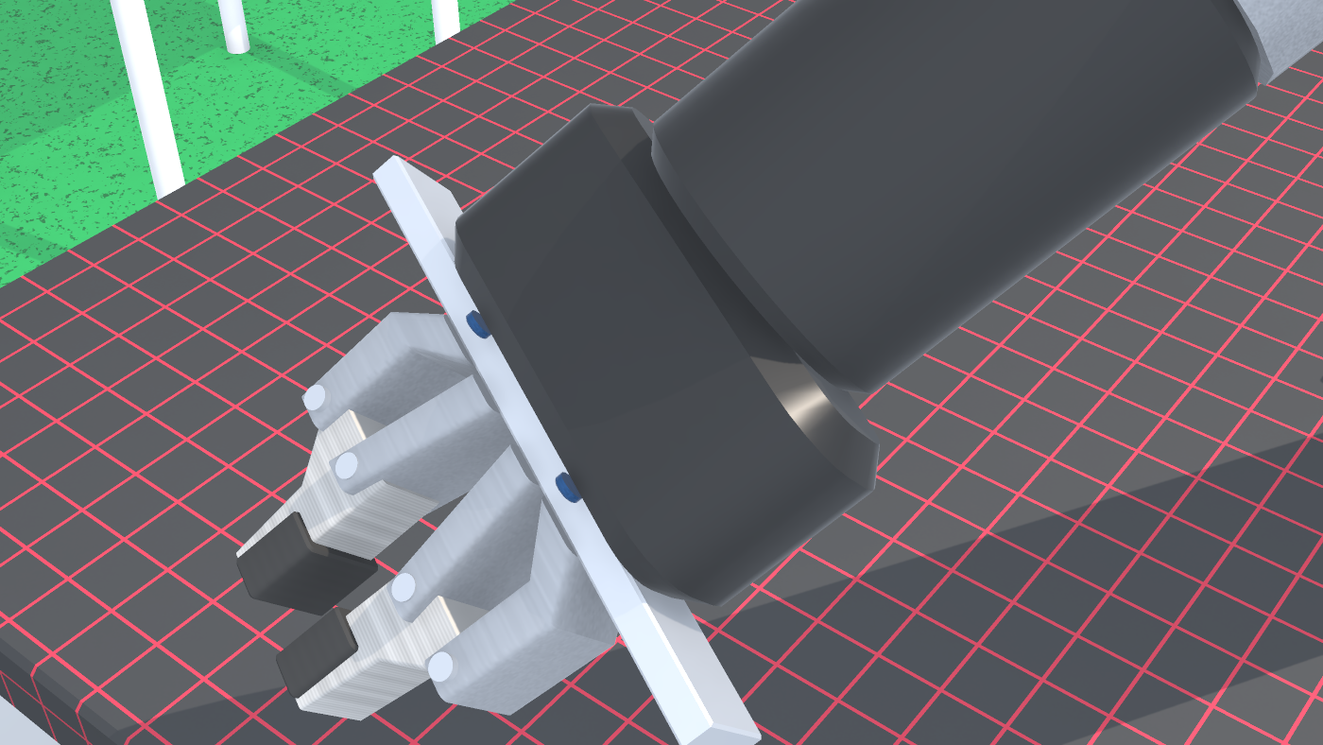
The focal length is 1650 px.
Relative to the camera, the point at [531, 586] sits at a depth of 25 cm.
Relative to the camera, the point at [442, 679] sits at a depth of 25 cm.
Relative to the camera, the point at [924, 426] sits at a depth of 47 cm.
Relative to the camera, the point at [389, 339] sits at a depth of 28 cm.
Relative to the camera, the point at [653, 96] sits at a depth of 61 cm.
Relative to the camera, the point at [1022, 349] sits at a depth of 49 cm.
